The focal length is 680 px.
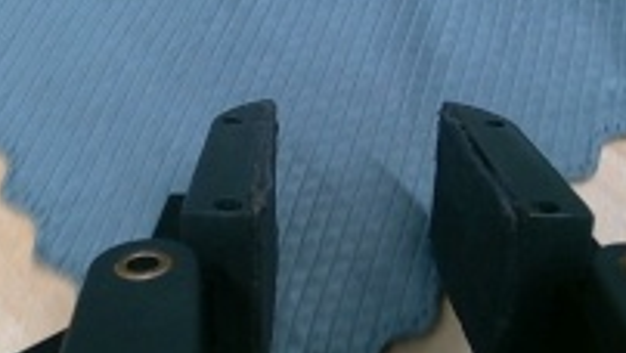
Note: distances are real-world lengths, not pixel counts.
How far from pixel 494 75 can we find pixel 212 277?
77 millimetres

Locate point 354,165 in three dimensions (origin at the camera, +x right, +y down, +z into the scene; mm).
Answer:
(7, -2, 117)

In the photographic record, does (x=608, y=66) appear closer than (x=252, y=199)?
No

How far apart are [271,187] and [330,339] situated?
34 millimetres

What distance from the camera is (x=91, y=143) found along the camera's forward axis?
119 millimetres

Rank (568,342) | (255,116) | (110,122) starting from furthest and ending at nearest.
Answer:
(110,122)
(255,116)
(568,342)

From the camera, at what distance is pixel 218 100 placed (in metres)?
0.123

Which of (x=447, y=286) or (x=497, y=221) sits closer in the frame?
(x=497, y=221)

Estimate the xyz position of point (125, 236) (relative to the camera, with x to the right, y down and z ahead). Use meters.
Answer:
(-0.031, 0.010, 0.111)

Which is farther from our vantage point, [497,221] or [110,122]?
[110,122]

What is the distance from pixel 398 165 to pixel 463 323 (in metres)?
0.039

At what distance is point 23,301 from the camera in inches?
4.16

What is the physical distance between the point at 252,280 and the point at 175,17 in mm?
77

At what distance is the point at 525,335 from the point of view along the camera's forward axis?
74mm

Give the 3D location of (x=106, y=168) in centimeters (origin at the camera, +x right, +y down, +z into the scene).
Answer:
(-3.6, -0.1, 11.7)

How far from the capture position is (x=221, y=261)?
72 millimetres

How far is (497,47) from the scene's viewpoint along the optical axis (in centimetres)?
13.0

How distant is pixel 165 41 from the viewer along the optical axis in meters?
0.129

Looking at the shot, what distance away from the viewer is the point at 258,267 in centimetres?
7.2

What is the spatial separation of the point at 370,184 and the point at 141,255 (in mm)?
54

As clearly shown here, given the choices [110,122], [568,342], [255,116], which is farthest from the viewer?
[110,122]

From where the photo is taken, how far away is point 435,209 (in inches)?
4.16
